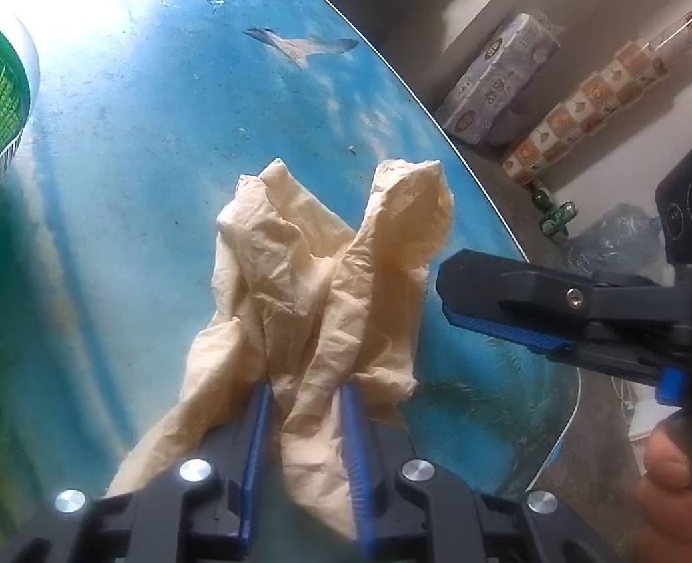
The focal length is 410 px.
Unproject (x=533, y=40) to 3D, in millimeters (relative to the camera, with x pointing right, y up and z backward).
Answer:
(621, 773, -1062)

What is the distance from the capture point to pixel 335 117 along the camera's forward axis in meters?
0.21

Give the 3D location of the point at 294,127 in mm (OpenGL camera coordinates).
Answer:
(-24, 74, -188)

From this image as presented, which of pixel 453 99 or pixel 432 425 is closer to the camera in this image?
pixel 432 425

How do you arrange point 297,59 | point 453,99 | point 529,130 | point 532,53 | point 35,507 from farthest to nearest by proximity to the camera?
point 529,130, point 453,99, point 532,53, point 297,59, point 35,507

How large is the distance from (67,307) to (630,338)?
16.4 cm

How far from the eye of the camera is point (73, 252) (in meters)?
0.11

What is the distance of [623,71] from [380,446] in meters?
1.58

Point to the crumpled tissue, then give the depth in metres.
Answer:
(322, 296), 0.113 metres

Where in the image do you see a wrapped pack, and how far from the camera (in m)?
(503, 69), 1.148 m

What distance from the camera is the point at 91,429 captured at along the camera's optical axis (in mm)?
89

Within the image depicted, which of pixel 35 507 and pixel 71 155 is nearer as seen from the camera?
pixel 35 507

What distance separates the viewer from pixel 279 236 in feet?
0.37

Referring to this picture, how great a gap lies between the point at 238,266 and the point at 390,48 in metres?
1.43

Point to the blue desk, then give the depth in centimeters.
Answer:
[143,135], 14.0 centimeters

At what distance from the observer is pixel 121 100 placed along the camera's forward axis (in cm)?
14.1

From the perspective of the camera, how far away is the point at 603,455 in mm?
1099

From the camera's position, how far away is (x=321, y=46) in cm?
24.4

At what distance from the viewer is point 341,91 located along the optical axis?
0.23 metres

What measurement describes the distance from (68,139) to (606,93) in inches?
61.98
